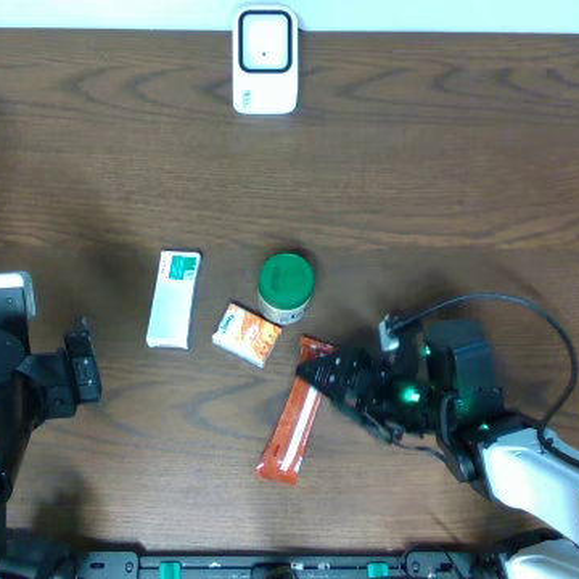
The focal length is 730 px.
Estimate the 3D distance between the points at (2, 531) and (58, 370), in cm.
13.8
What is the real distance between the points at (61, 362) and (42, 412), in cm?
5.6
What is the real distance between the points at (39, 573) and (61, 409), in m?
0.177
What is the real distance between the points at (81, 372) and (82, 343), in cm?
2.6
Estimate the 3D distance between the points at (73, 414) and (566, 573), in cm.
42.0
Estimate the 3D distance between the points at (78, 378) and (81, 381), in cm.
0.4
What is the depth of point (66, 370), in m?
0.592
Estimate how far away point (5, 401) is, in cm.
48.1
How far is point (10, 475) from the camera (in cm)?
51.1
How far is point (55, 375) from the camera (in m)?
0.594
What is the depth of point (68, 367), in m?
0.590
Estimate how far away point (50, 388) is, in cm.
60.1
